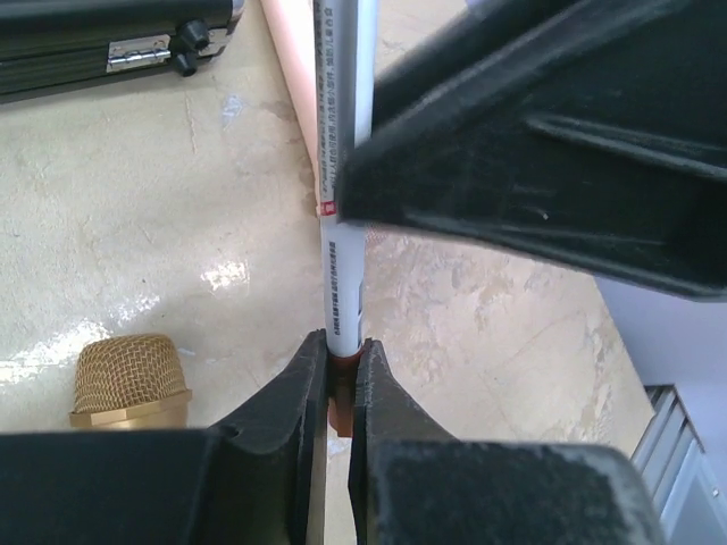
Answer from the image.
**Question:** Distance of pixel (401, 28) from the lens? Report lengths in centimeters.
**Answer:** About 40.8 centimeters.

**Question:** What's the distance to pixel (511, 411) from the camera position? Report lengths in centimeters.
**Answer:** About 37.9 centimeters.

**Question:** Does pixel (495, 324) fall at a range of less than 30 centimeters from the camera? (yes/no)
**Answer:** No.

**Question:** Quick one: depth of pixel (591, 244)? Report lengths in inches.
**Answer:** About 2.7 inches.

